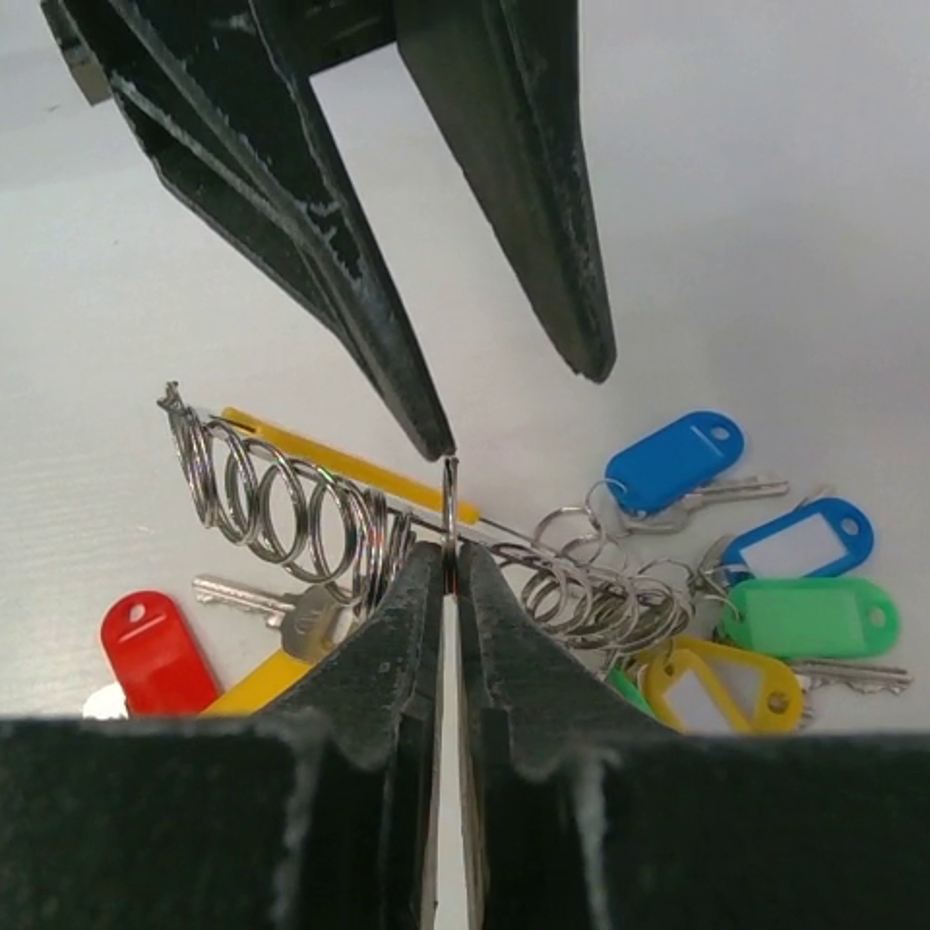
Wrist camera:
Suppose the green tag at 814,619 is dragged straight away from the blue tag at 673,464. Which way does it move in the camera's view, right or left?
Right.
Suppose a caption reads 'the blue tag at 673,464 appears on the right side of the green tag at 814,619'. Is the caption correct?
No.
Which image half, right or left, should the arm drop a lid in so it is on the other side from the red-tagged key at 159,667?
Right.
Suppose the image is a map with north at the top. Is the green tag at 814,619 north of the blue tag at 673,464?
No.
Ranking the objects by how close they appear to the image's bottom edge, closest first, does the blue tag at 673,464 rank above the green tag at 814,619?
No.
